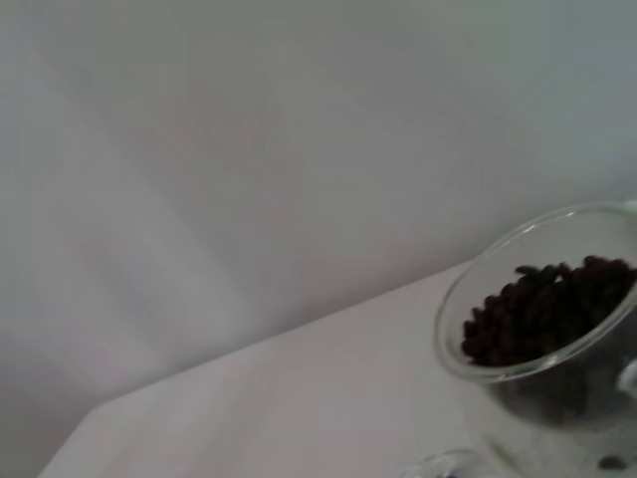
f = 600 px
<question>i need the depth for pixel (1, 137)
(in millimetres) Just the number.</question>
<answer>495</answer>
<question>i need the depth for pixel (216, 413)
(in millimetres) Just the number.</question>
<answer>508</answer>
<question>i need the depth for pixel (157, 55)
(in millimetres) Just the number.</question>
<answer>409</answer>
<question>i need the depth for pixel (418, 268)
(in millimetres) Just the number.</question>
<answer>457</answer>
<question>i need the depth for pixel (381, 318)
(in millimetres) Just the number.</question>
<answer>449</answer>
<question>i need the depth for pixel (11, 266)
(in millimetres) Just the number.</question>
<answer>599</answer>
